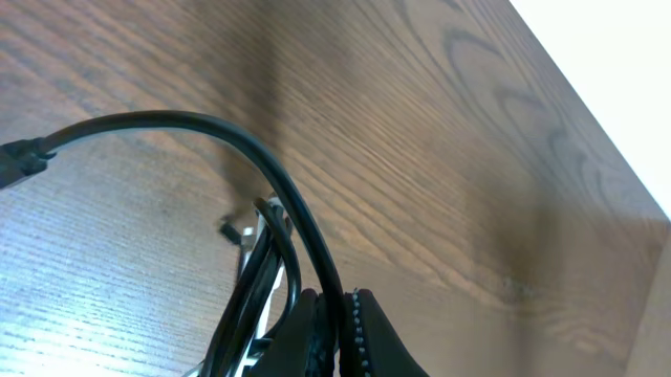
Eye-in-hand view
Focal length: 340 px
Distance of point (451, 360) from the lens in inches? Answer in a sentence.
It's roughly 17.1 inches from the lens.
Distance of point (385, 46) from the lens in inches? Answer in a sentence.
It's roughly 12.9 inches from the lens.
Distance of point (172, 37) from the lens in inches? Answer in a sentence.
It's roughly 9.3 inches from the lens.
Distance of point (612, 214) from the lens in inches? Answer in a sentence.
It's roughly 24.8 inches from the lens.
